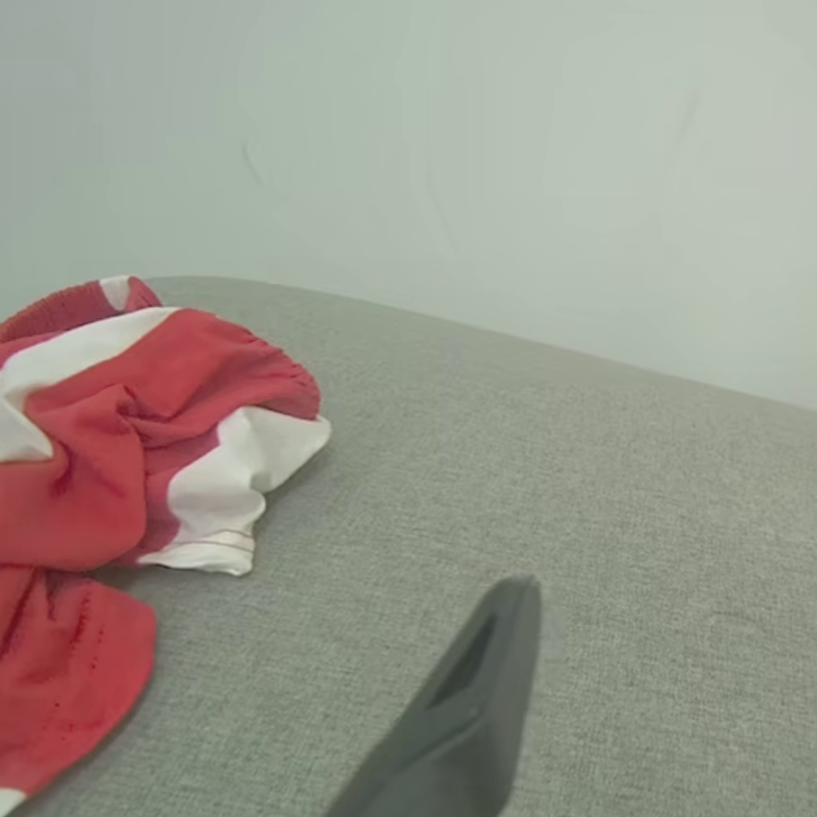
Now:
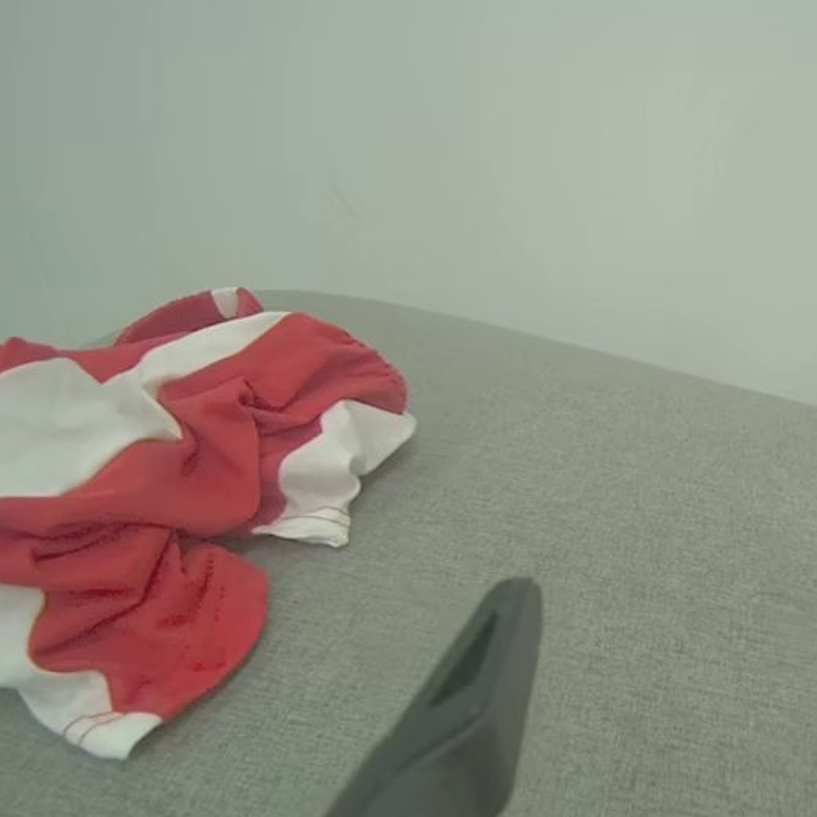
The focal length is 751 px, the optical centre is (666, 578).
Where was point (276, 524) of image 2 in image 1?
[167, 551]
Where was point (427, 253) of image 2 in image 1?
[353, 238]
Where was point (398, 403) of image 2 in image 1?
[309, 407]
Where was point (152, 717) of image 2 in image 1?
[14, 793]
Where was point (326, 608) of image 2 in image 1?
[227, 649]
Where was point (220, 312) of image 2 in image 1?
[110, 305]
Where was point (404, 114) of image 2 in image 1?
[323, 88]
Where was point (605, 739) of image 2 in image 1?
[549, 791]
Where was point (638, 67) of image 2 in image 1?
[574, 41]
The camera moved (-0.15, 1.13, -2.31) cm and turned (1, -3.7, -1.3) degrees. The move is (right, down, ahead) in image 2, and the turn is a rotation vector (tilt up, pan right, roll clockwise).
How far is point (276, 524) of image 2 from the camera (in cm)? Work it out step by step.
In image 1: (167, 551)
Lens distortion: too large to triangulate
Depth ≈ 25.3 cm
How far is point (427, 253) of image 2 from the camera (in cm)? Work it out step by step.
In image 1: (353, 238)
Lens distortion: small
Corrected for the turn = (353, 238) rotated by (-1, 3.7, 1.3) degrees = (418, 255)
Parallax in x = 418 - 427 = -9 px, too small to triangulate
Depth ≈ 63.4 cm
